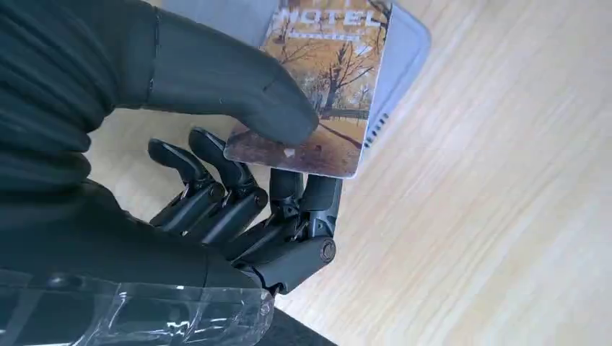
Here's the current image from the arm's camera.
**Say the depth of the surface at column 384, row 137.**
19.0 cm

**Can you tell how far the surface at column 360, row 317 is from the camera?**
20.4 cm

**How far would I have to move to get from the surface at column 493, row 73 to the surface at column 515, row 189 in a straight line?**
7.9 cm

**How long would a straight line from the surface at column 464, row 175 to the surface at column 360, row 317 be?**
11.5 cm

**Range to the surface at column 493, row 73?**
19.6 cm

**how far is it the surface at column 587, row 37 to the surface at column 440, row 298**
19.6 cm

